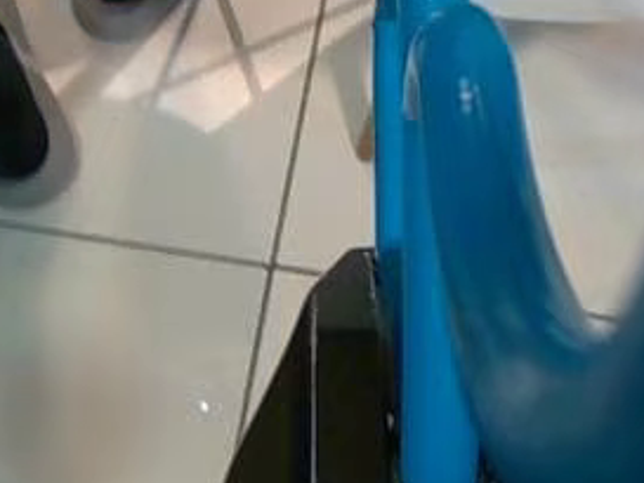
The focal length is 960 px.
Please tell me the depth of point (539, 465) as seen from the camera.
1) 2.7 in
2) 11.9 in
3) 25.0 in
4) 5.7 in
1) 2.7 in
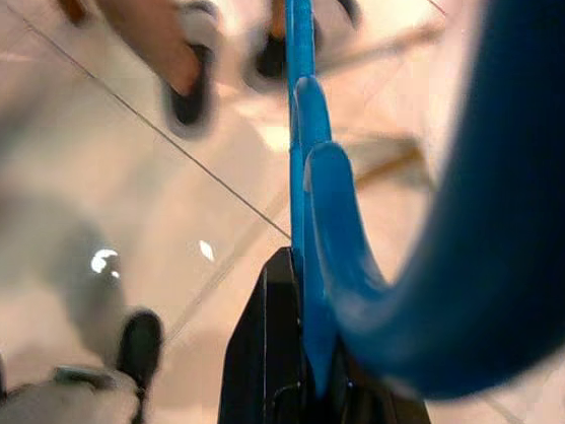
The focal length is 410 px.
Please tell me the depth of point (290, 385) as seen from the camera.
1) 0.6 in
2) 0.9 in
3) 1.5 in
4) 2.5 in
4) 2.5 in
